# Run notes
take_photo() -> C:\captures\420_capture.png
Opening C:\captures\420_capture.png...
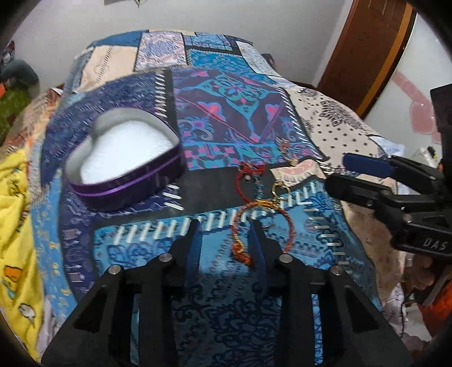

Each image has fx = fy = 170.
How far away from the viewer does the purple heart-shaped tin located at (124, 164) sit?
11.9cm

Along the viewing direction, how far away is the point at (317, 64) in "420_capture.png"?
152.9cm

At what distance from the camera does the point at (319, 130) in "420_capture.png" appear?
25.6cm

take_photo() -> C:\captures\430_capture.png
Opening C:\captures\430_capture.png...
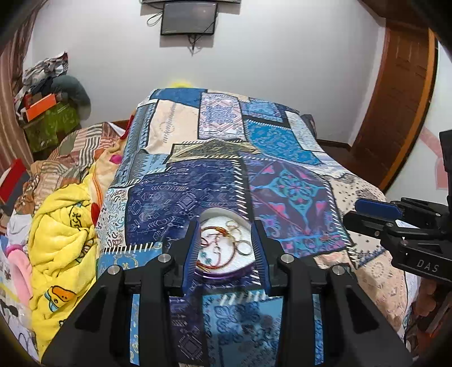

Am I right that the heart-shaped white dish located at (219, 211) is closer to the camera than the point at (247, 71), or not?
Yes

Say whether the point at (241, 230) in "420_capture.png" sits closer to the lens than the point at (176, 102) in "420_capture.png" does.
Yes

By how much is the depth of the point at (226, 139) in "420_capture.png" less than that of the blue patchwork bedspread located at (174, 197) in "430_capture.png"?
7.5cm

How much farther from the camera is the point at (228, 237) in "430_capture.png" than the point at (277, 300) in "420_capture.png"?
11.6cm

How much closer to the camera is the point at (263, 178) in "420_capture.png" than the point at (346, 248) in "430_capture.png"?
7.5cm

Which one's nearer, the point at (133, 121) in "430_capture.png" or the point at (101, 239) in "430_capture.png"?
The point at (101, 239) in "430_capture.png"

